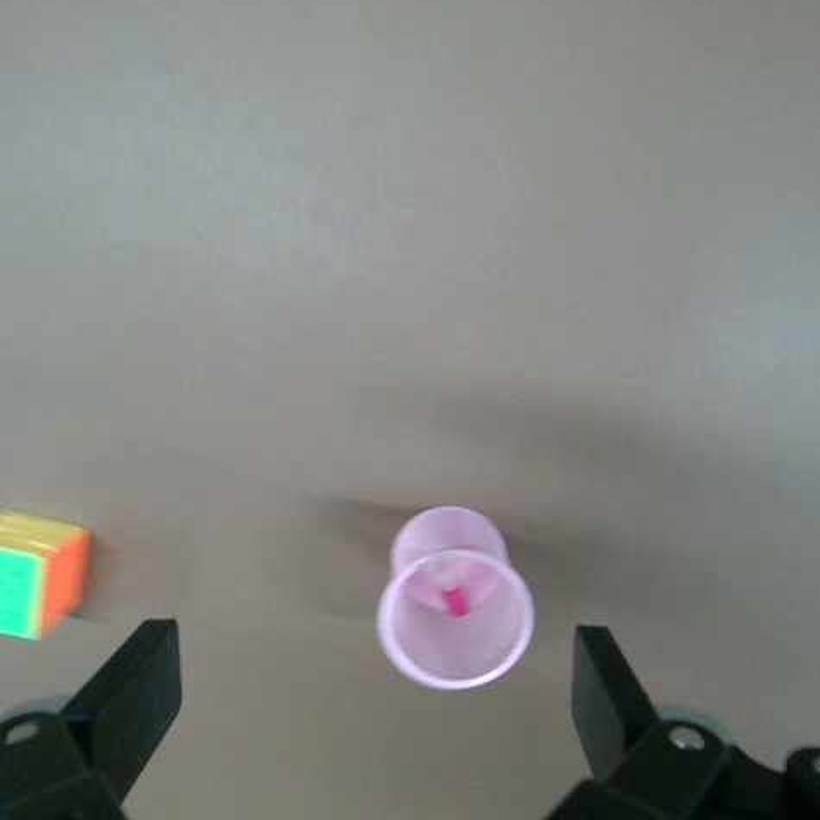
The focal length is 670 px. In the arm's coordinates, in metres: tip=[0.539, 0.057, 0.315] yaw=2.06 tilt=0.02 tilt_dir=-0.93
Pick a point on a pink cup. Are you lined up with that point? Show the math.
Pink cup: at (454, 617)
Spot straight below the gripper: (415, 458)
Error right in the picture ≈ 0.026 m
Error up in the picture ≈ -0.113 m
Picture right, in the arm's axes = (cos(yaw), sin(yaw)) = (cos(2.06), sin(2.06)) = (-0.470, 0.883)
Picture up, in the arm's axes = (-sin(yaw), cos(yaw)) = (-0.883, -0.470)
Move = error right · picture right + error up · picture up = 0.026 · (-0.470, 0.883) + (-0.113) · (-0.883, -0.470) = (0.088, 0.076) m
New position = tip + move = (0.539, 0.057) + (0.088, 0.076) = (0.627, 0.133) m
Distance to move = √(0.088² + 0.076²) = 0.116 m
Lined up (within 0.02 m)? 0.116 ≥ 0.02, so no
